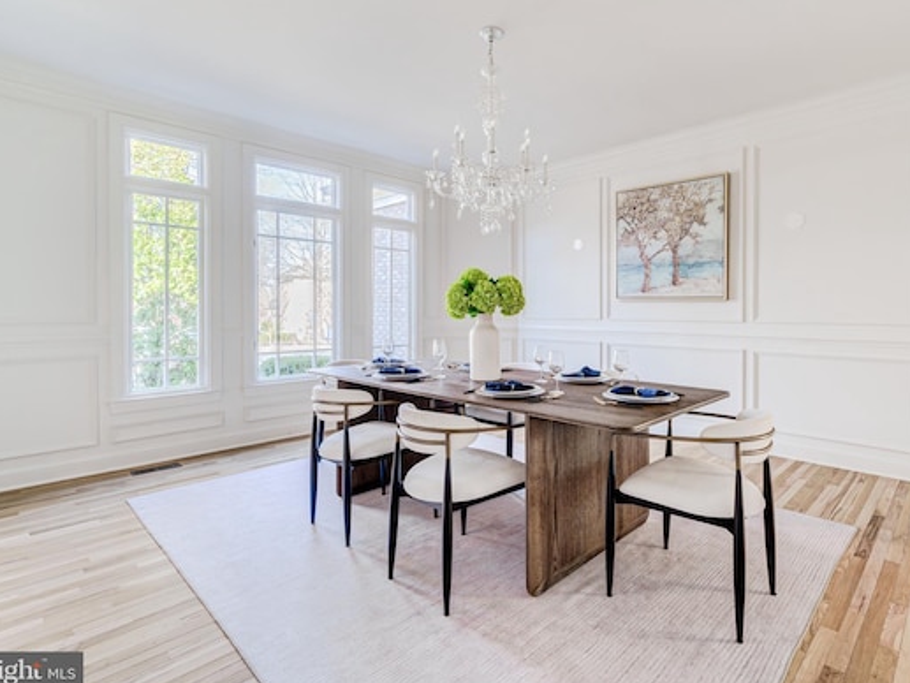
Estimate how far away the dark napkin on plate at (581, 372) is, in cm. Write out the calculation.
Edge pixels: (561, 372), (601, 371)
True size ~ 22.8 cm
Apparent size = sqrt((601 - 561)**2 + (372 - 371)**2) = 40 px
Focal length ~ 520 px
Depth = focal length * true size / apparent size = 520 * 22.8 / 40 = 296.4 cm
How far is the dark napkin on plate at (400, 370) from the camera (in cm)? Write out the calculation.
Edge pixels: (378, 370), (421, 369)
True size ~ 26.0 cm
Apparent size = sqrt((421 - 378)**2 + (370 - 369)**2) = 43 px
Depth = focal length * true size / apparent size = 520 * 26.0 / 43 = 314.4 cm
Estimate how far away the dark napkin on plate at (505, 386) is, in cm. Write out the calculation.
Edge pixels: (484, 386), (533, 386)
True size ~ 24.0 cm
Apparent size = 533 - 484 = 49 px
Depth = focal length * true size / apparent size = 520 * 24.0 / 49 = 254.7 cm
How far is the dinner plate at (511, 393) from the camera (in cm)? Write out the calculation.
Edge pixels: (474, 392), (546, 392)
True size ~ 33.6 cm
Apparent size = 546 - 474 = 72 px
Depth = focal length * true size / apparent size = 520 * 33.6 / 72 = 242.7 cm
